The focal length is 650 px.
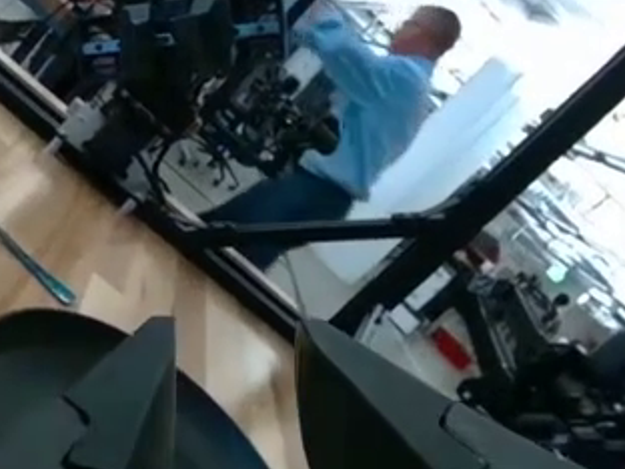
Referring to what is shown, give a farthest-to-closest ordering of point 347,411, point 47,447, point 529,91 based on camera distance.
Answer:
point 529,91, point 347,411, point 47,447

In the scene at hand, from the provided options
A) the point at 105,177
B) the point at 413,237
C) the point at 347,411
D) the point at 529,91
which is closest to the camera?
the point at 347,411

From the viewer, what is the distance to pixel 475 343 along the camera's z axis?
3.419ft

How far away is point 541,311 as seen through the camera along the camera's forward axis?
1.057 m

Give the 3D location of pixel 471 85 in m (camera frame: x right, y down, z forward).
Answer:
(0.973, -0.940, 4.347)

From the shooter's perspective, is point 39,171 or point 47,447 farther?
point 39,171

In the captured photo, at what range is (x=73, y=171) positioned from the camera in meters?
0.700

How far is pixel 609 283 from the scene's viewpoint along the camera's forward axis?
4450mm

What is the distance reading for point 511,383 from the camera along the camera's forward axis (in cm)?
88.7

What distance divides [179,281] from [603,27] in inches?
161.83

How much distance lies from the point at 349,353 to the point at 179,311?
561 millimetres

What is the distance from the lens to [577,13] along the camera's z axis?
4261 mm

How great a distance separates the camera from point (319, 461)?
92 millimetres

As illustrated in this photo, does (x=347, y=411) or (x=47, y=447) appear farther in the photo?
(x=347, y=411)

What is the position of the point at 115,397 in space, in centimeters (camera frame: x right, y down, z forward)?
(-2.3, 1.9, 7.3)

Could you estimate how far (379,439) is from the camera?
0.241ft

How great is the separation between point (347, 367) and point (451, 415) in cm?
1.6

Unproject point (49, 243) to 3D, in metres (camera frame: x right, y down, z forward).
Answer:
(-0.224, 0.008, 0.524)

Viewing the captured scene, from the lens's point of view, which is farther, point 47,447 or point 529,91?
point 529,91

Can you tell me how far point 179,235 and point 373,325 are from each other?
0.265 metres

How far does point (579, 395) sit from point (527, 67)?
3.938 metres

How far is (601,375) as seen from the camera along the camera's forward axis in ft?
2.687

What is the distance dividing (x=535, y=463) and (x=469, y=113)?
4426 mm
